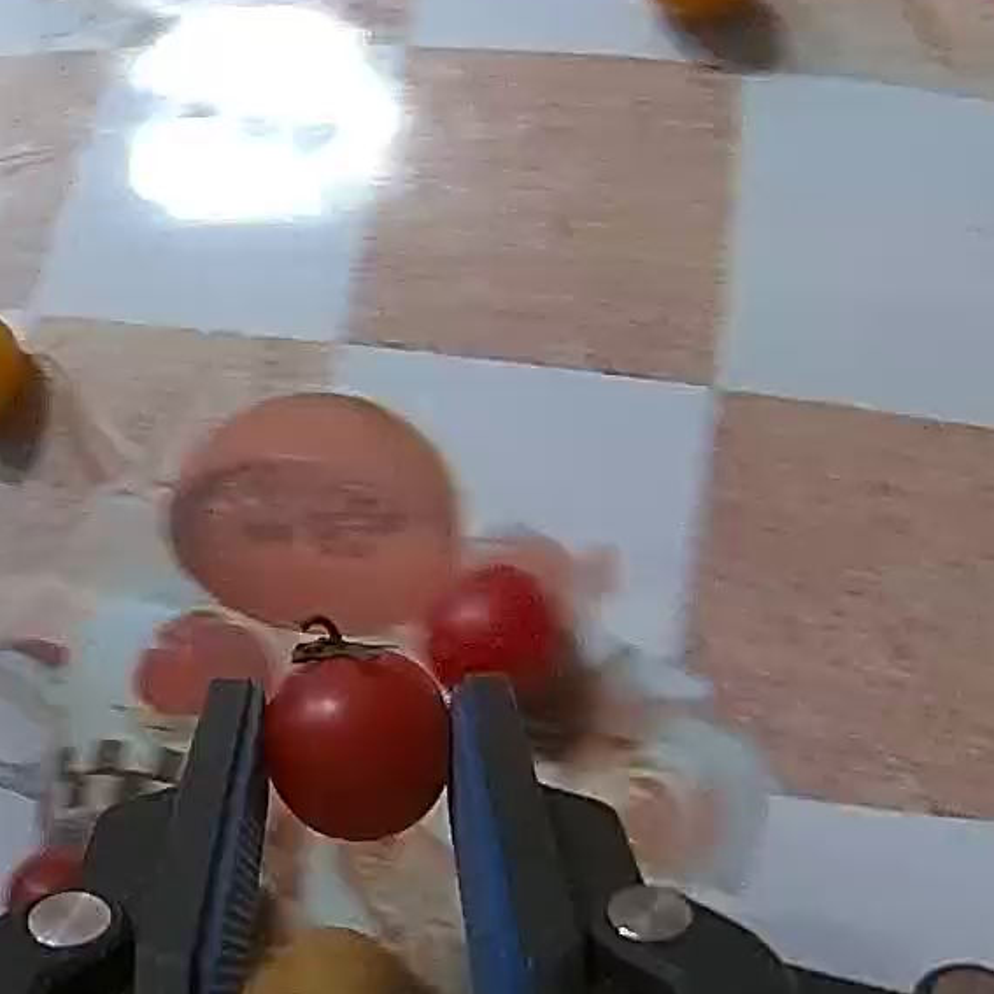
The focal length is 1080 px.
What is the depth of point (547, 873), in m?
0.083
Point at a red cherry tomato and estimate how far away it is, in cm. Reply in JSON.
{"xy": [353, 738], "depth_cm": 11.0}
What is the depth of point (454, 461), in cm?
18.0
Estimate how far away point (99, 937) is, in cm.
7.4
